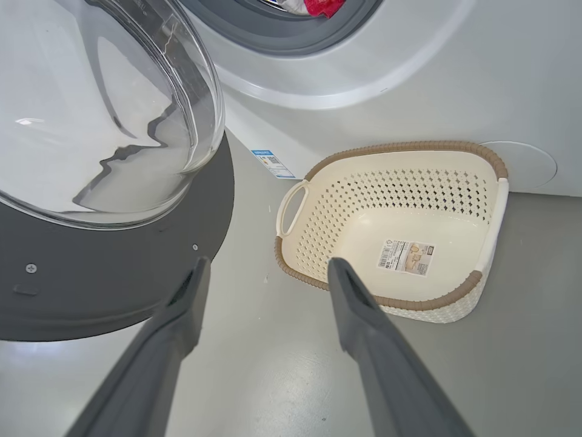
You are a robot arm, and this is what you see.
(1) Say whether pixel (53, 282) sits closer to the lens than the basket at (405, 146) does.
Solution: yes
